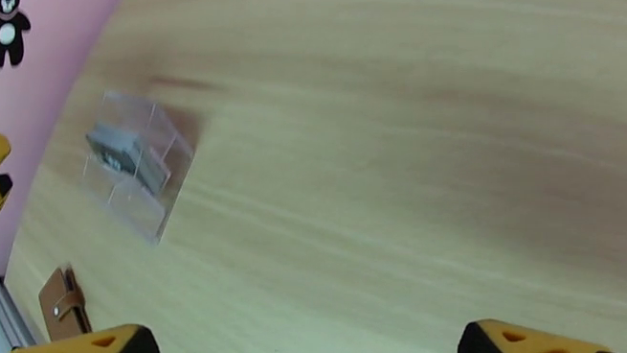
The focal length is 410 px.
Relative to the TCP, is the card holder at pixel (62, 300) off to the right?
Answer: No.
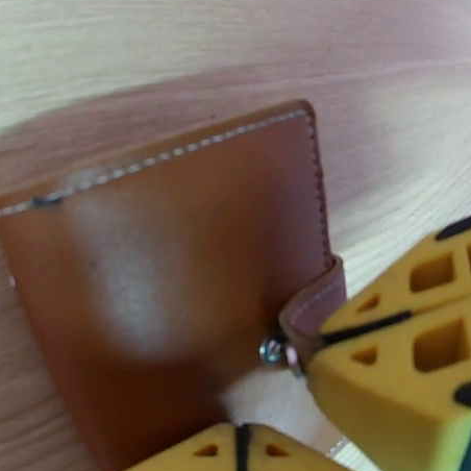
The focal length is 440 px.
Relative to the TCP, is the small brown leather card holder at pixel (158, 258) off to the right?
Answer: No.
